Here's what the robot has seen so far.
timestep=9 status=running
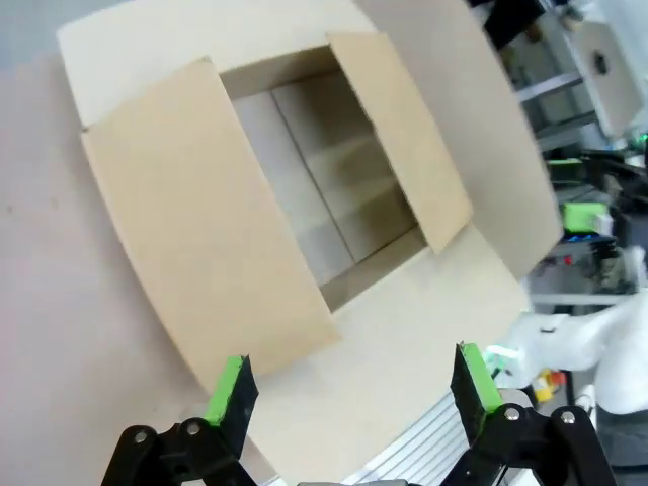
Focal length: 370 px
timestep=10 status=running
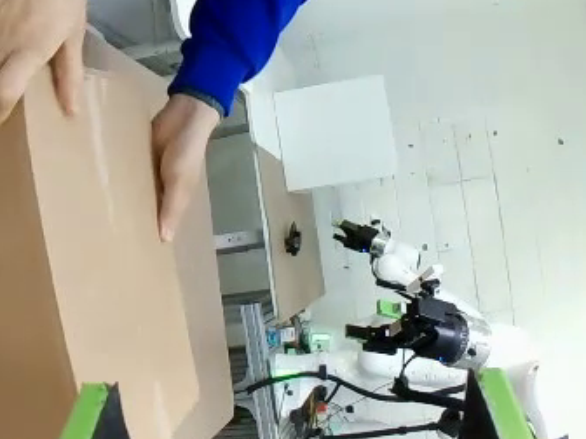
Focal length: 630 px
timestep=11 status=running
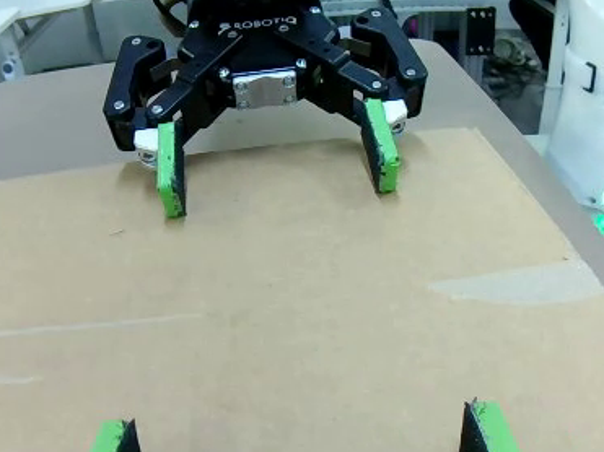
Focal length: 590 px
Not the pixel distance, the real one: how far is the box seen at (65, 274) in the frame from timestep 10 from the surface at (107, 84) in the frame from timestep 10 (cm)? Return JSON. {"value_cm": 20.9}
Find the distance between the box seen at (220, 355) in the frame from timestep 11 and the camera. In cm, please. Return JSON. {"value_cm": 18.2}
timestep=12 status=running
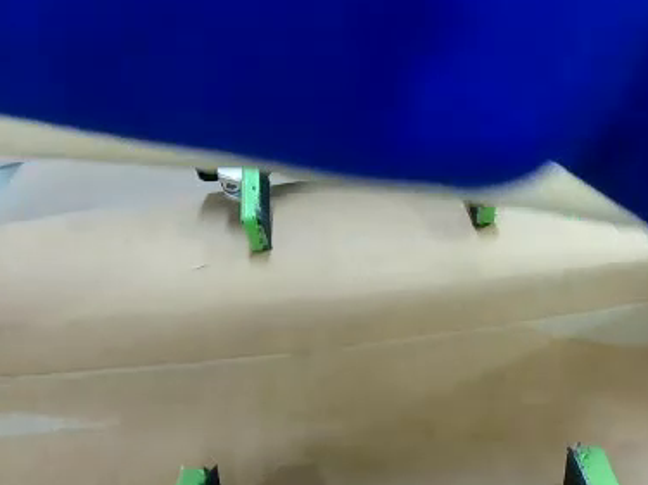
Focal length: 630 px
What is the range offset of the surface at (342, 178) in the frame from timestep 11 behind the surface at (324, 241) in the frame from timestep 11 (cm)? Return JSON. {"value_cm": 3.7}
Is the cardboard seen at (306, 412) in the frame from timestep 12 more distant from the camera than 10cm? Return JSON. {"value": true}
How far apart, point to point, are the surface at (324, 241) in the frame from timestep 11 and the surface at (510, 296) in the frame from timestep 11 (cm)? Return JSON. {"value_cm": 7.5}
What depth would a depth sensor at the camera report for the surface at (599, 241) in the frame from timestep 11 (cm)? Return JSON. {"value_cm": 38.8}
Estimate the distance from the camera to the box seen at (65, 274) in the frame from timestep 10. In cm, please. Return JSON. {"value_cm": 44.3}
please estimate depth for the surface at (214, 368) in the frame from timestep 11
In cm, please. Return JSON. {"value_cm": 17.7}
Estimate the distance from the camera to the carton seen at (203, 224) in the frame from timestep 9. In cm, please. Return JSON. {"value_cm": 26.5}
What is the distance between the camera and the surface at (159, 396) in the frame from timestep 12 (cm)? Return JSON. {"value_cm": 19.9}
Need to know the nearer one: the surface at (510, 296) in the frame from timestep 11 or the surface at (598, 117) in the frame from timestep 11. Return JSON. {"value": "surface at (510, 296) in the frame from timestep 11"}
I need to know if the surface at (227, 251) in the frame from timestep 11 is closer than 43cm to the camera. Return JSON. {"value": true}
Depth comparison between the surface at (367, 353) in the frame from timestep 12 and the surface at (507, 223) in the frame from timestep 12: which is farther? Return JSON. {"value": "surface at (507, 223) in the frame from timestep 12"}
